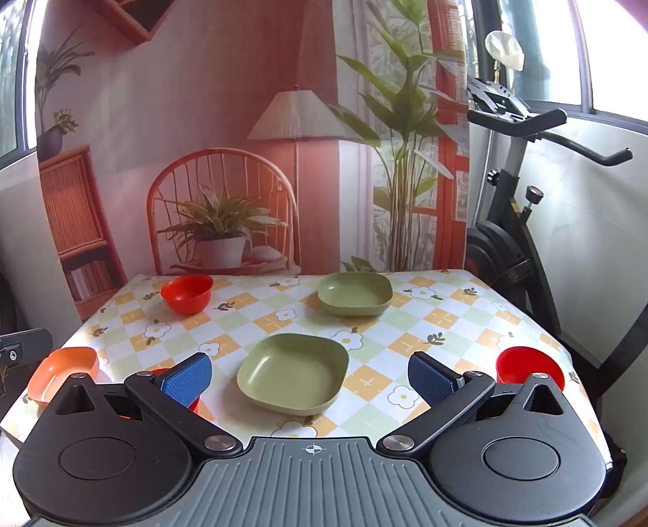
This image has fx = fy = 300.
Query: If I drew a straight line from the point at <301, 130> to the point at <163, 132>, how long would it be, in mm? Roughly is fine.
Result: Looks like 348 mm.
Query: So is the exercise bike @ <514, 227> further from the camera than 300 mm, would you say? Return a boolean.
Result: True
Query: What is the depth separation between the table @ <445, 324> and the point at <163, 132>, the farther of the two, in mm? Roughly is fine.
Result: Depth difference is 101 mm.
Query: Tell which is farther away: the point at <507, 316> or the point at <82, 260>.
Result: The point at <82, 260>, by depth.
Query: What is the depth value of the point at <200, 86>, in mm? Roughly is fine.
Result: That's 589 mm.
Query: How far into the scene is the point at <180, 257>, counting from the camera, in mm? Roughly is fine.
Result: 825 mm.
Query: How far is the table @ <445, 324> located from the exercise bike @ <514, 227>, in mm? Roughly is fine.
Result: About 476 mm, straight-line.
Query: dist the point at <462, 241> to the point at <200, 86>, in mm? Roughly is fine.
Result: Close to 846 mm.
